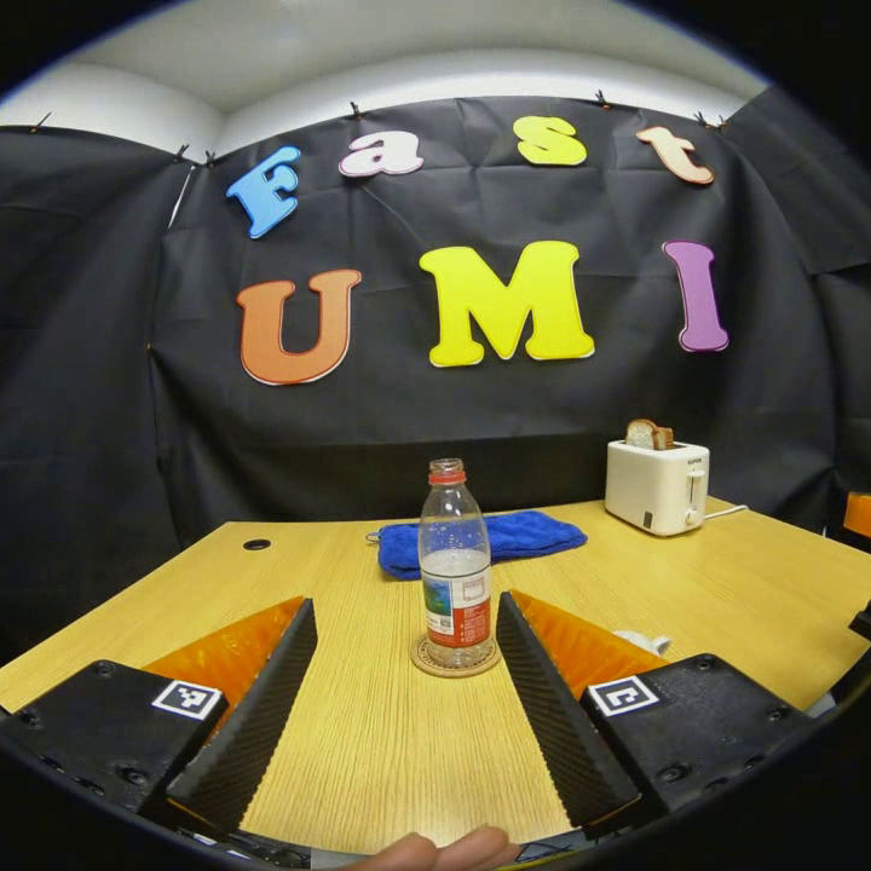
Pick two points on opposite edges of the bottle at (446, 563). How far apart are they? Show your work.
True size ~ 5.5 cm
Opposite edges: (421, 566), (490, 559)
Size in pixels = sqrt((490 - 421)**2 + (566 - 559)**2) = 69 px
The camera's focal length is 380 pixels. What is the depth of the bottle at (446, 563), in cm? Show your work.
Depth = focal length * true size / size in pixels = 380 * 5.5 / 69 = 30.3 cm
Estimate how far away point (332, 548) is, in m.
0.624
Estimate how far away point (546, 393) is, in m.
0.722
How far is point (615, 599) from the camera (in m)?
0.381
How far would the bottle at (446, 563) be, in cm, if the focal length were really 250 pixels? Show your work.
Depth = focal length * true size / size in pixels = 250 * 5.5 / 69 = 19.9 cm
